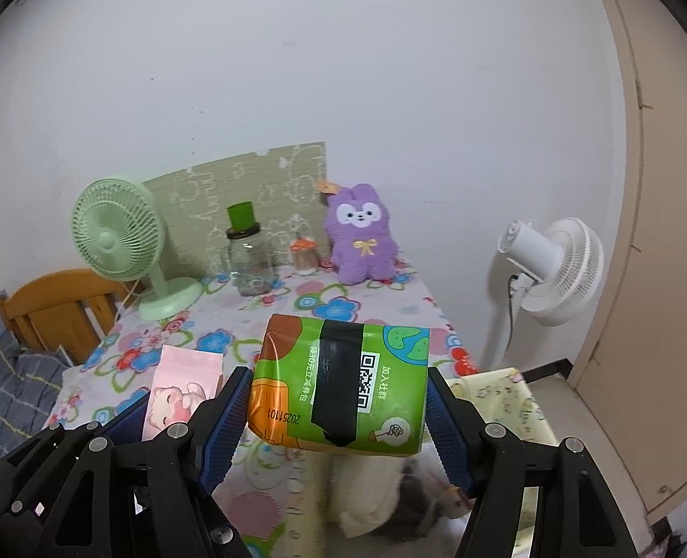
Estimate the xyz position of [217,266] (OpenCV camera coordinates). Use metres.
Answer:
(-0.323, -0.035, 0.702)

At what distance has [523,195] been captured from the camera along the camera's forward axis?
0.689m

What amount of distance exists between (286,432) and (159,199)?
717 millimetres

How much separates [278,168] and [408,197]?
0.312 m

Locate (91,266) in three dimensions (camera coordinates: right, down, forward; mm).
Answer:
(-520, -36, 438)

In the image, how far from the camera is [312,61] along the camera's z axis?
50.9cm

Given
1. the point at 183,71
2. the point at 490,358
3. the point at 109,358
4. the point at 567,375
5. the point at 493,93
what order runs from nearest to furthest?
the point at 109,358
the point at 183,71
the point at 493,93
the point at 490,358
the point at 567,375

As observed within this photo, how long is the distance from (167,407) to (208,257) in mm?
647

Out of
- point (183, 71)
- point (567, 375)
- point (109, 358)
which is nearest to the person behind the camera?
point (109, 358)

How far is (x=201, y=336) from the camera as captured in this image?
0.474 meters

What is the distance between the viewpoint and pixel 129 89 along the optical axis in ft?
1.496

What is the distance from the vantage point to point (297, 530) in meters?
0.124

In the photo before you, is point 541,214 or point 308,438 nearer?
point 308,438

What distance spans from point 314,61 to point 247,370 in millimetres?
655

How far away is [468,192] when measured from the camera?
67.9 cm

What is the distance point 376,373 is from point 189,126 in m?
0.691

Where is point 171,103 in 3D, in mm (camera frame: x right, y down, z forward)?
(-393, -418, 504)

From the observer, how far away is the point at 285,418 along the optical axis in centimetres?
9.9

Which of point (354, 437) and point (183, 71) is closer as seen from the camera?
point (354, 437)

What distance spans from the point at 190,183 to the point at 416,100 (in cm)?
56.2

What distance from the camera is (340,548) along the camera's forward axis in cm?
16.7

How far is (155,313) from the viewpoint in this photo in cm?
54.2

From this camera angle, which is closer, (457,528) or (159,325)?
(457,528)
